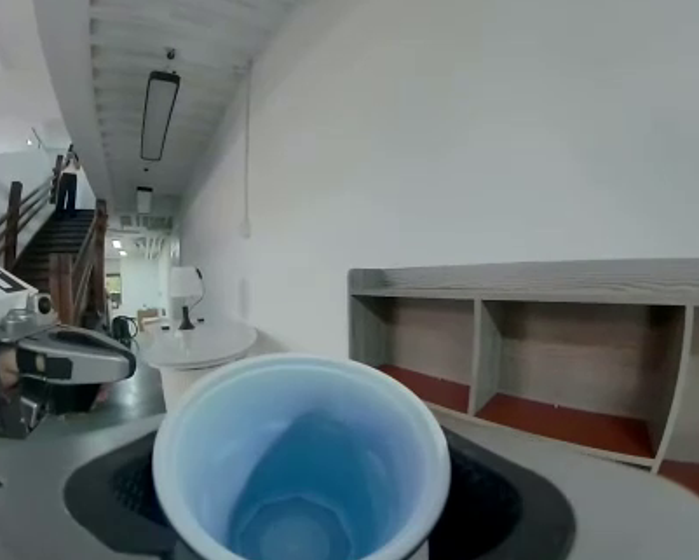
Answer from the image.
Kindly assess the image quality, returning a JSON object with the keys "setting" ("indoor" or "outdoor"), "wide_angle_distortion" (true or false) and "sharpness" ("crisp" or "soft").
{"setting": "indoor", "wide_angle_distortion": true, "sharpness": "soft"}
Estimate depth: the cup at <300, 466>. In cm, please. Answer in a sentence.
The distance from the camera to the cup at <300, 466> is 9.3 centimetres.
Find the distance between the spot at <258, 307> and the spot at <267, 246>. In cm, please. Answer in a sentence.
The 3D distance between the spot at <258, 307> and the spot at <267, 246> comes to 34.4 centimetres.
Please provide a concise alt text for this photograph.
Blue cup before an empty shelf, indoors
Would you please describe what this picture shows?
The picture shows a close view into an empty blue cup in an indoor space, with a wooden shelf unit against a white wall on the right, and a round white table, a lamp and a person on a staircase in the background on the left.
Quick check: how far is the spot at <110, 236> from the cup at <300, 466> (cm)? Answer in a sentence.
The vector from the spot at <110, 236> to the cup at <300, 466> has a length of 565.0 centimetres.
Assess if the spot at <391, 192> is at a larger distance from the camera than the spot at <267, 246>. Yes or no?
No
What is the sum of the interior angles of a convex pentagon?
The interior angles of a convex pentagon sum to 540 degrees.
